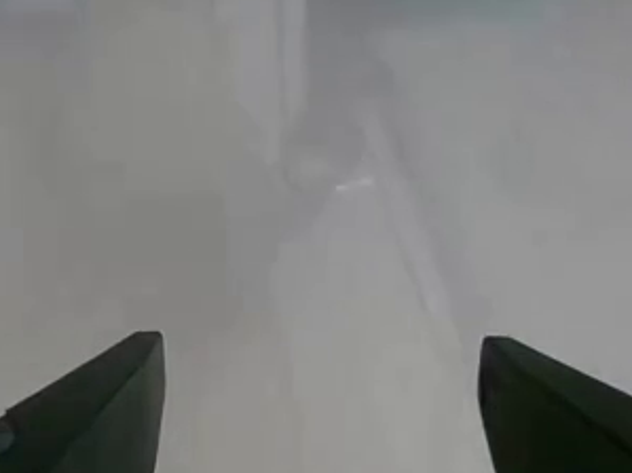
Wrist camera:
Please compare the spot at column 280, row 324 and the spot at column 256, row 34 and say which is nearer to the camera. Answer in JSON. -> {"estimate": "spot at column 280, row 324"}
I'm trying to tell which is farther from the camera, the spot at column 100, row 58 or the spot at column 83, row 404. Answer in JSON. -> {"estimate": "spot at column 100, row 58"}
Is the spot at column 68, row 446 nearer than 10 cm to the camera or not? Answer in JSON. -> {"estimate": true}
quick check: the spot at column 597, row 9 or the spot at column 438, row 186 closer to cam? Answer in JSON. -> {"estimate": "spot at column 438, row 186"}
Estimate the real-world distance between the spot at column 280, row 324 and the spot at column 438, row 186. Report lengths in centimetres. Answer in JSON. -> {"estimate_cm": 9.1}
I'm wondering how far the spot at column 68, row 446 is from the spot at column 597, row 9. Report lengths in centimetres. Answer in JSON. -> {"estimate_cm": 36.0}
